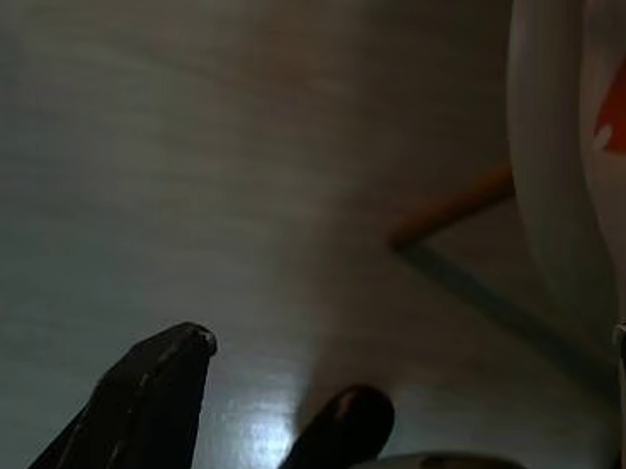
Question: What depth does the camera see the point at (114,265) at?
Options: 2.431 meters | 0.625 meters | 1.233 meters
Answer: 0.625 meters

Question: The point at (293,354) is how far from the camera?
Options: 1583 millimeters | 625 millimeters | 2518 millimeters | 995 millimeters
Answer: 625 millimeters

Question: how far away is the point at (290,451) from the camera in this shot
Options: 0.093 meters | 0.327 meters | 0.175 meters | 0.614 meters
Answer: 0.614 meters

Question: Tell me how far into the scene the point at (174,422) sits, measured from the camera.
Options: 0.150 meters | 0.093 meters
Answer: 0.093 meters

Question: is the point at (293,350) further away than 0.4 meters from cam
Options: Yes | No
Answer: Yes

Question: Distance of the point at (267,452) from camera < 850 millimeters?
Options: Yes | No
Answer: Yes

